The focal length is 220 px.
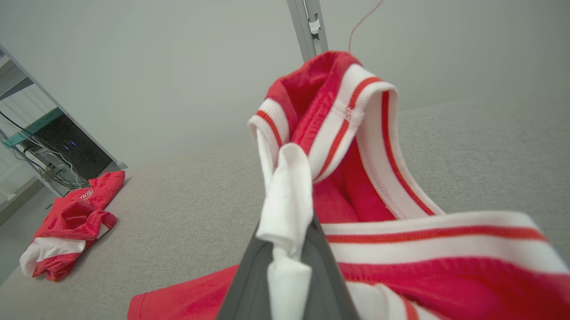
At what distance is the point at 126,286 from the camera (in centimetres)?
26.8

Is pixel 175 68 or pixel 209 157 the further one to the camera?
pixel 175 68

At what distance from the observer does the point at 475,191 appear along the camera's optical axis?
0.707 ft

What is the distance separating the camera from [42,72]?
29.04 inches

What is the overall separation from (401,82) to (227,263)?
2.027 ft

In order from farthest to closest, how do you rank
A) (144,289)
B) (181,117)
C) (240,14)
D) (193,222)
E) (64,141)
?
1. (64,141)
2. (181,117)
3. (240,14)
4. (193,222)
5. (144,289)

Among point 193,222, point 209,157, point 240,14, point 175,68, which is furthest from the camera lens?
point 175,68

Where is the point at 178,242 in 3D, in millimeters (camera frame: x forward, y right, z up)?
(292, -141, -111)

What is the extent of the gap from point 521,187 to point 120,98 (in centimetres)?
102.4

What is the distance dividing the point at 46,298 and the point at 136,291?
19.3cm

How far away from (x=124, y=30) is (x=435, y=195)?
83.1 centimetres

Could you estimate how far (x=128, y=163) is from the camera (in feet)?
3.33

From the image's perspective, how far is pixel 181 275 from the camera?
25.3 cm

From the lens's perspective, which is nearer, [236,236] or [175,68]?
[236,236]

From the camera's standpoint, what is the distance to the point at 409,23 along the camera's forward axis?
1.656 feet

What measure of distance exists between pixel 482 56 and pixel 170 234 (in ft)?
2.50

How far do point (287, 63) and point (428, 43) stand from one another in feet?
1.17

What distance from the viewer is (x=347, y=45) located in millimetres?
565

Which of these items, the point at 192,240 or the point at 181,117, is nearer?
the point at 192,240

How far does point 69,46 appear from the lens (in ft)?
2.17

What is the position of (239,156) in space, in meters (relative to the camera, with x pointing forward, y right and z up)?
(0.422, -0.084, 0.006)

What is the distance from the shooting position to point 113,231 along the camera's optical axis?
0.37 m

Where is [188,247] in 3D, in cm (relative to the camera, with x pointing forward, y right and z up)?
(27.9, -12.2, -11.3)
